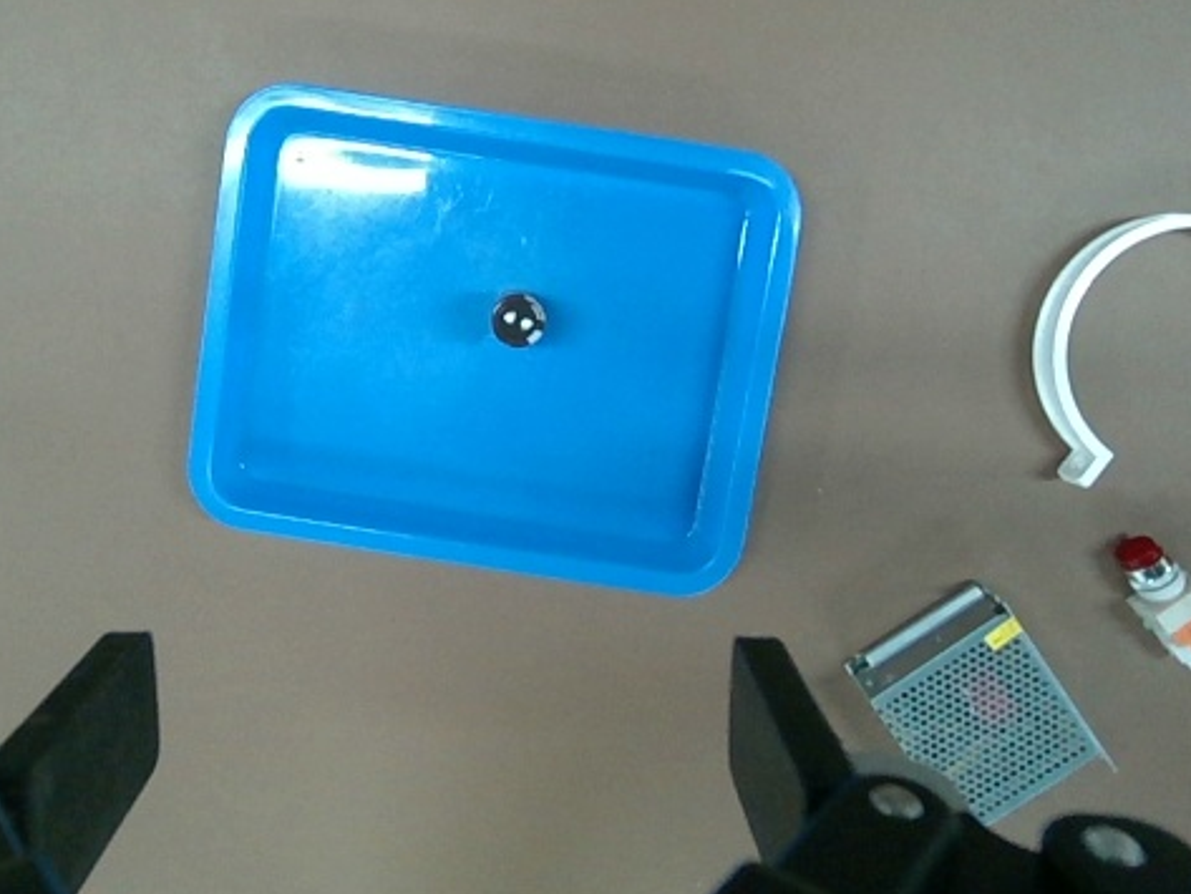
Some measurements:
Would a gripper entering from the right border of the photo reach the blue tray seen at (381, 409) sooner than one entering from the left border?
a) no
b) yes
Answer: a) no
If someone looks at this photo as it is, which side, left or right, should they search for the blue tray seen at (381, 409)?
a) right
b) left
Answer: b) left
